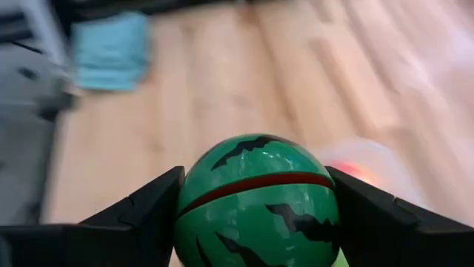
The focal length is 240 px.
Going by the photo, to move the dark green striped ball to where the folded teal cloth at 111,52 is, would you go right or left? Answer: Left.
With the gripper fingers opening to 0.31 m, is the folded teal cloth at 111,52 too wide to fit between them? Answer: No.
Relative to the folded teal cloth at 111,52, is the dark green striped ball farther from or closer to the camera? Answer: Closer.
To get to the dark green striped ball, what vertical direction in the photo does the folded teal cloth at 111,52 need to move in? Answer: Down.
